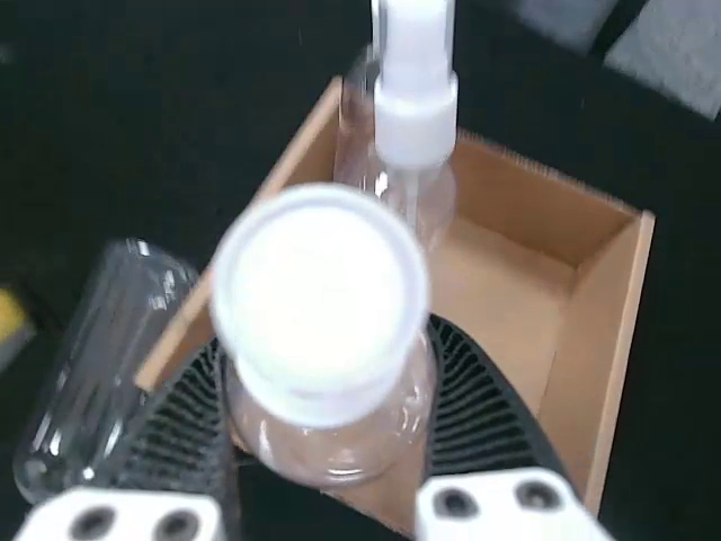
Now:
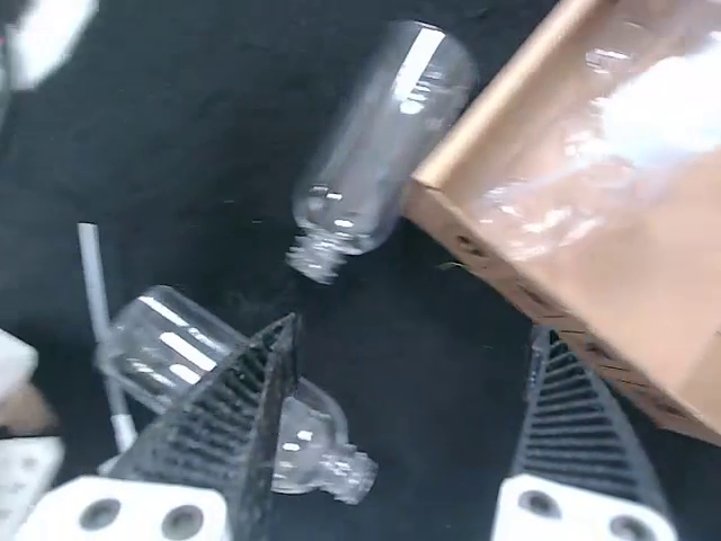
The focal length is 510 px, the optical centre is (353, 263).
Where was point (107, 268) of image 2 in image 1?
out of view
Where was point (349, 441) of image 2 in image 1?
out of view
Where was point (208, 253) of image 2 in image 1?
out of view
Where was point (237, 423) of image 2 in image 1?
on the gripper
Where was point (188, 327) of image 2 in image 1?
out of view
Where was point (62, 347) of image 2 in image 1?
out of view
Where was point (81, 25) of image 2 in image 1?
out of view
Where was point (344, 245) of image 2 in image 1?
hidden
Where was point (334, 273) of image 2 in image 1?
hidden
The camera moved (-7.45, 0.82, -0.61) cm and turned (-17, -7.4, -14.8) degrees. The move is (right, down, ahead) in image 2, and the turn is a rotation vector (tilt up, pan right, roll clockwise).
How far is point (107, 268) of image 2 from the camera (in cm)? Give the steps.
In image 1: out of view, so can't triangulate
Depth ≈ 22.8 cm
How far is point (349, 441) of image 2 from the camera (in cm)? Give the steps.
In image 1: out of view, so can't triangulate
Depth ≈ 22.3 cm
